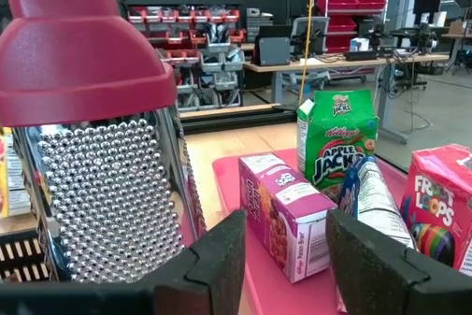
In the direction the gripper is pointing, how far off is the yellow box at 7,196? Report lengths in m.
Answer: approximately 0.236 m
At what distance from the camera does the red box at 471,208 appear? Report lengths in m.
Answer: approximately 0.174 m
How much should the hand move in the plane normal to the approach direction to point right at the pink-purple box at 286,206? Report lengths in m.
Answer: right by 0.014 m, down by 0.058 m
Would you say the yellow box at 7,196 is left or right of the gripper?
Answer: left
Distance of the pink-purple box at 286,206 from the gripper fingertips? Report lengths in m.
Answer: approximately 0.137 m
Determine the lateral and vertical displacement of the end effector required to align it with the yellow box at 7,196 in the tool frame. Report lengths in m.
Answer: left by 0.317 m, down by 0.105 m
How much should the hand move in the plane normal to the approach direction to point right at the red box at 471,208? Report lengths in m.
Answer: right by 0.115 m, down by 0.027 m
